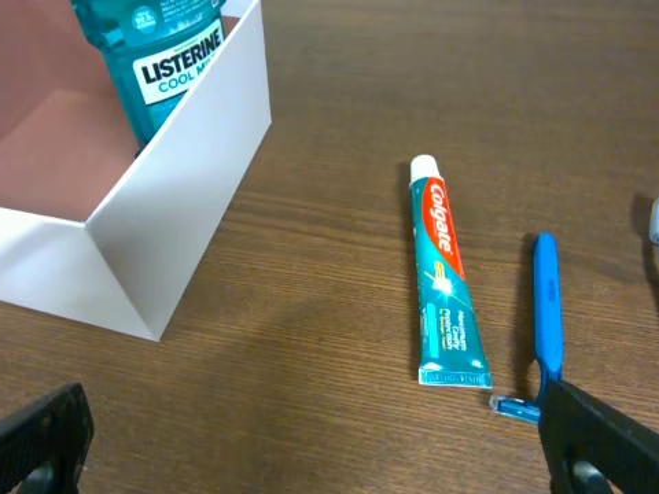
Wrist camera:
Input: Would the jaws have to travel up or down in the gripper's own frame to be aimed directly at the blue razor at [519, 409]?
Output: In the end effector's frame, the vertical direction toward the blue razor at [519, 409] is down.
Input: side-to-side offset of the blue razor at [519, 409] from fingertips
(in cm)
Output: Around 9.5 centimetres to the right.
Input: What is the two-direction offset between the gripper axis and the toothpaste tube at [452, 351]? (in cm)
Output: Shift 7.0 centimetres to the right and 6.2 centimetres down.
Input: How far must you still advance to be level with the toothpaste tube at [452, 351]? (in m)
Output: Still 0.100 metres.
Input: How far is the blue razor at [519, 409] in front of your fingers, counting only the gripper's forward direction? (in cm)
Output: Something like 7.7 centimetres.
